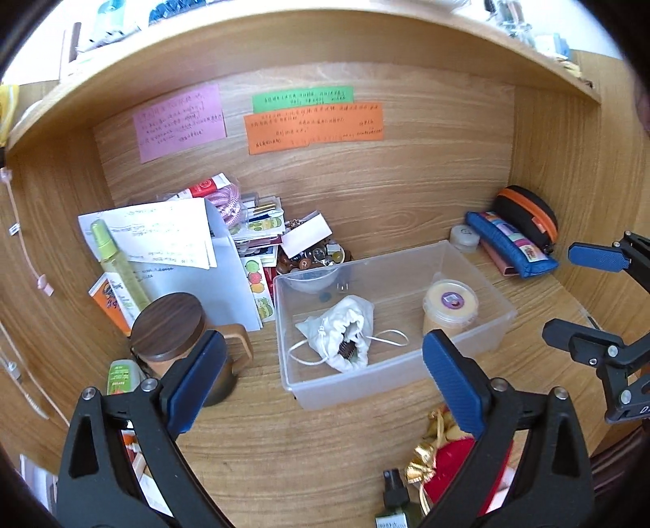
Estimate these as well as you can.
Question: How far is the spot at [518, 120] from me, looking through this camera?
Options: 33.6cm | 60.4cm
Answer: 33.6cm

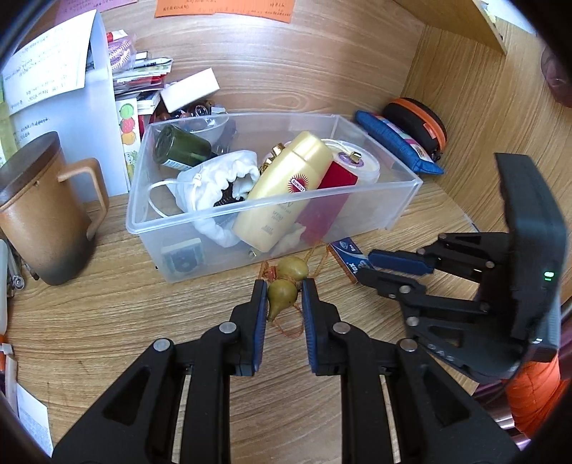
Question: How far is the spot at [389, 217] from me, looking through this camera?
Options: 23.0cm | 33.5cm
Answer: 23.0cm

